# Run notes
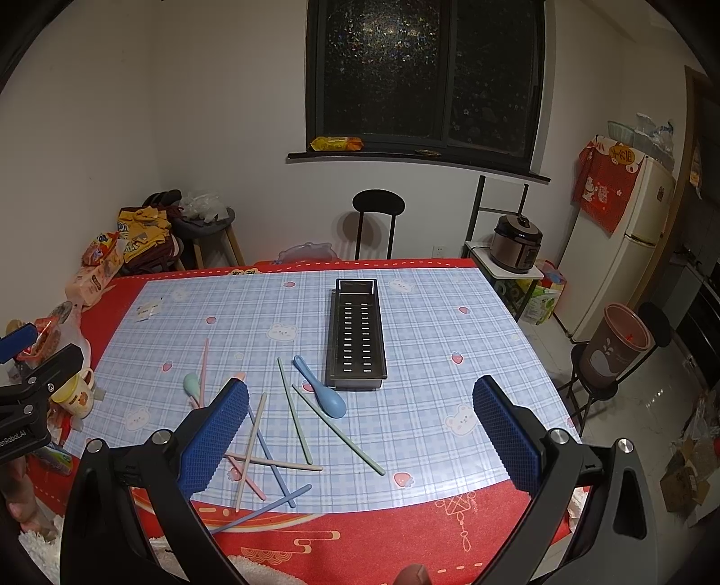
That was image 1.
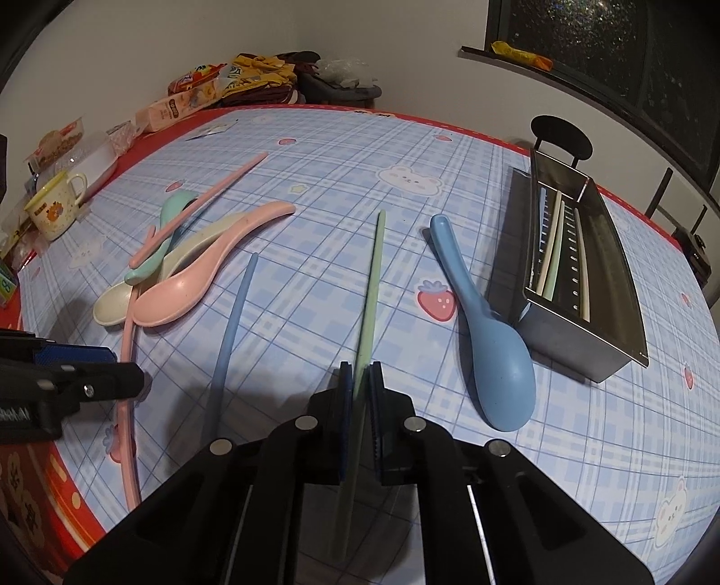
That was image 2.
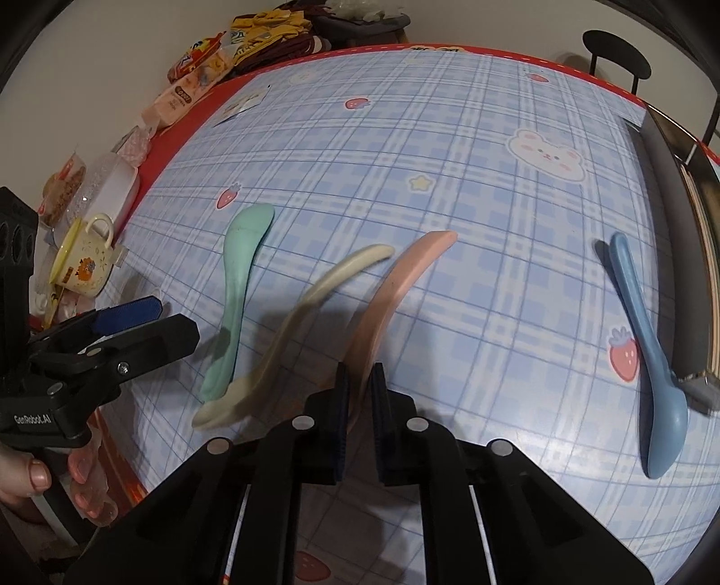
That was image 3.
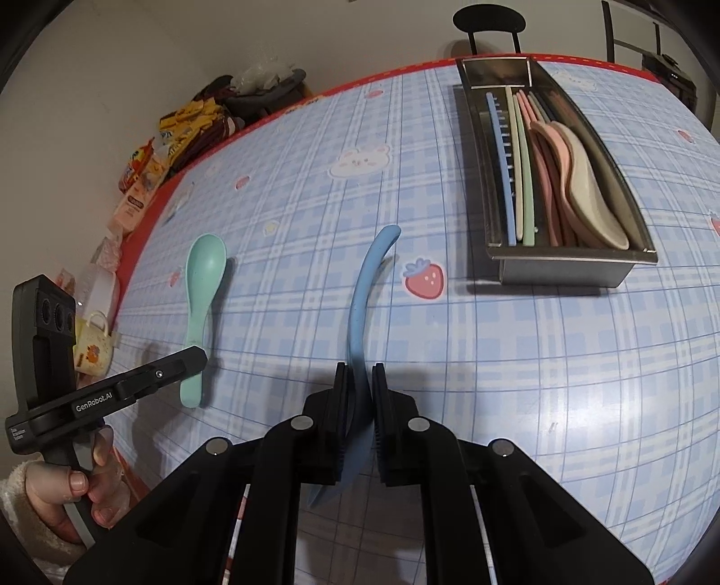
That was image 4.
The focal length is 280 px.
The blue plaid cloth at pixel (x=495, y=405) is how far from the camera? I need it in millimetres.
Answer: It's roughly 121 millimeters from the lens.
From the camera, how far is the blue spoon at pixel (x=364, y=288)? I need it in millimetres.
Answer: 147 millimeters from the camera.
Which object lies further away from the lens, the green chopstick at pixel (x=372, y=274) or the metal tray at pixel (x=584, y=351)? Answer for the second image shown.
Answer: The green chopstick is the farther one.
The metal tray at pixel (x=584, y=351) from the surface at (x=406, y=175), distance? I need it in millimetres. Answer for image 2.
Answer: approx 228 millimeters
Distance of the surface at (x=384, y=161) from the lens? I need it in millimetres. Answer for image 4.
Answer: Estimated at 234 millimeters.
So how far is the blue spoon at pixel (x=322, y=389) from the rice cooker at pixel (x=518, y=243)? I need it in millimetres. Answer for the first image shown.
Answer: My estimate is 1267 millimeters.
